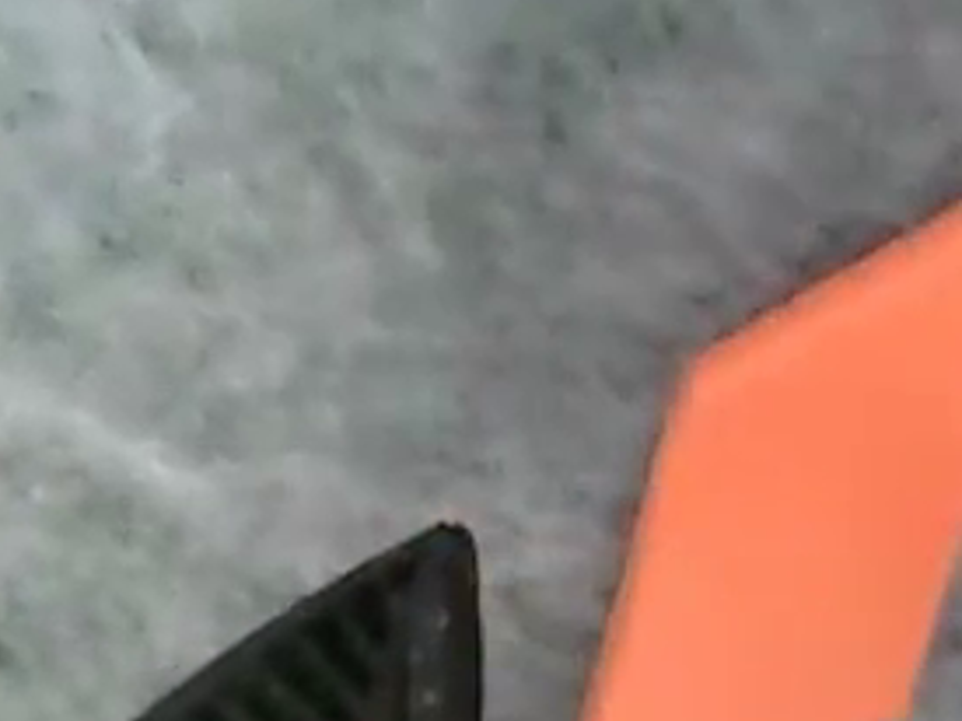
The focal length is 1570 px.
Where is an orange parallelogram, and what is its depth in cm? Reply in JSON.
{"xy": [816, 509], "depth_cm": 13.0}
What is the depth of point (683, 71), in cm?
12.9
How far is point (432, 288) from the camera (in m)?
0.133
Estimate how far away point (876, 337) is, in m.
0.126
